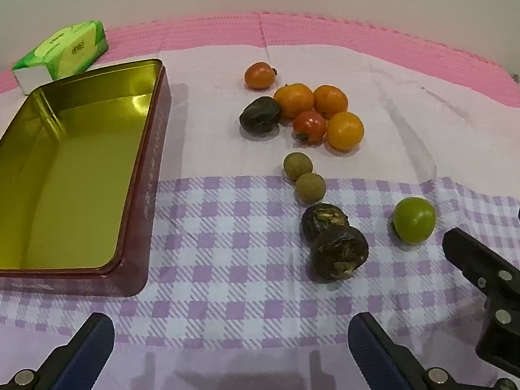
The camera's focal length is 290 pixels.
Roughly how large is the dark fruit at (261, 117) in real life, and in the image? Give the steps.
True span ≈ 3.5 cm
Edges: (248, 104), (275, 131)
Span in the image = sqrt((275 - 248)^2 + (131 - 104)^2) = 38 px
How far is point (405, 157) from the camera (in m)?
0.25
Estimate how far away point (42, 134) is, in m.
0.29
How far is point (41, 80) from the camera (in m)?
0.31
